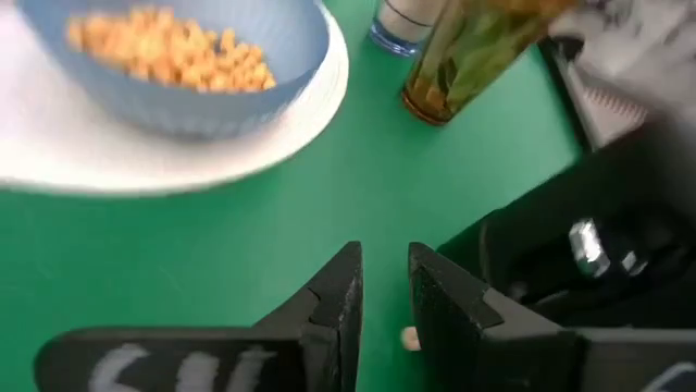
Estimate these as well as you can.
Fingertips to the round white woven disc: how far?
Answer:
19.9 cm
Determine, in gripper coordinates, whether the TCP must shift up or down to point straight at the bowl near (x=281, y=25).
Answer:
up
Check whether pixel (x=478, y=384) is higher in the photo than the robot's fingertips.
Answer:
no
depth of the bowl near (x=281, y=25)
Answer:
27.5 cm
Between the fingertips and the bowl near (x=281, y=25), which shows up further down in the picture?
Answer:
the fingertips
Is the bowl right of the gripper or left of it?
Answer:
left
